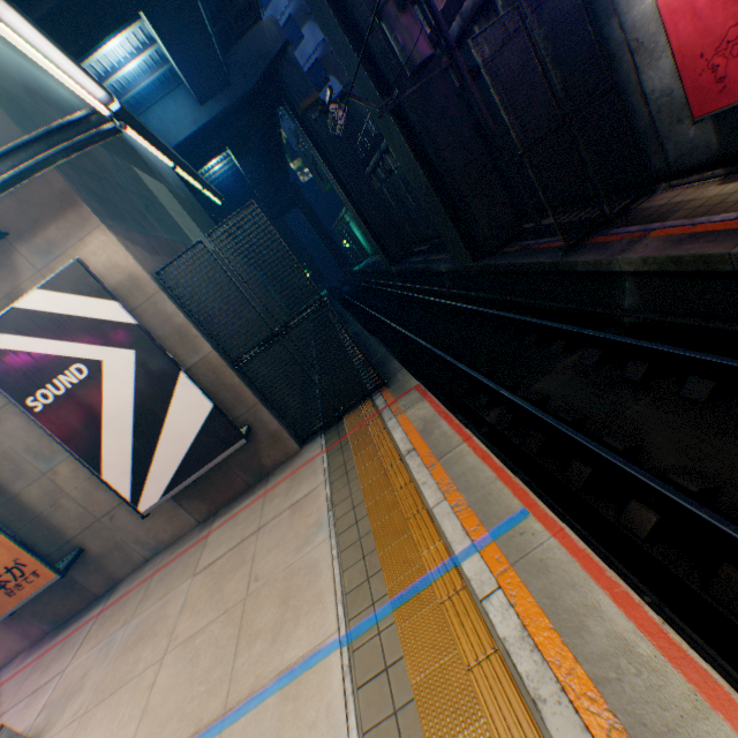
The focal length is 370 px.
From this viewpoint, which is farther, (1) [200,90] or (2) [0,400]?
(1) [200,90]

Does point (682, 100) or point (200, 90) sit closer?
point (682, 100)

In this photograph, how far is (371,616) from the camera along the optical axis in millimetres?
3898

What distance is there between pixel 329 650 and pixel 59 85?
15.2 metres

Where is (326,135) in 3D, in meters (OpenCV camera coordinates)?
(-2.63, -14.60, 23.08)

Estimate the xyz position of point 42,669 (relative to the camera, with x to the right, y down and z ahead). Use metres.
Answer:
(-6.62, 6.09, 7.48)

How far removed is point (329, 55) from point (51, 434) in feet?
98.5

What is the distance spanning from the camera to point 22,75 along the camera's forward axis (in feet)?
27.1

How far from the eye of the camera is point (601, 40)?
7.71 metres

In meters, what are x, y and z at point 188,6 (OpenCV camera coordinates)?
(-7.13, -14.33, 14.58)

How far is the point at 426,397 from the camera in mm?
7199

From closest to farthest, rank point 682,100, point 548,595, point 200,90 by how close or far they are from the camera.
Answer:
1. point 548,595
2. point 682,100
3. point 200,90

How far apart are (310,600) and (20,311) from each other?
22.1ft

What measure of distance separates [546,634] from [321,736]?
2.13m

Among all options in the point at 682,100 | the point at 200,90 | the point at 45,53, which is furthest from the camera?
the point at 200,90

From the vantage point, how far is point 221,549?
7.04 meters

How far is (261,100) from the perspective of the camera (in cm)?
2272

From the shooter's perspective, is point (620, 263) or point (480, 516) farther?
point (620, 263)

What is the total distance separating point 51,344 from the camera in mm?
6512

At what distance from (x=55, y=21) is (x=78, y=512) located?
517 inches

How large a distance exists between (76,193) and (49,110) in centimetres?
360

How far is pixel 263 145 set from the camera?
37.0 m

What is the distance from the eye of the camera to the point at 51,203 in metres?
6.71
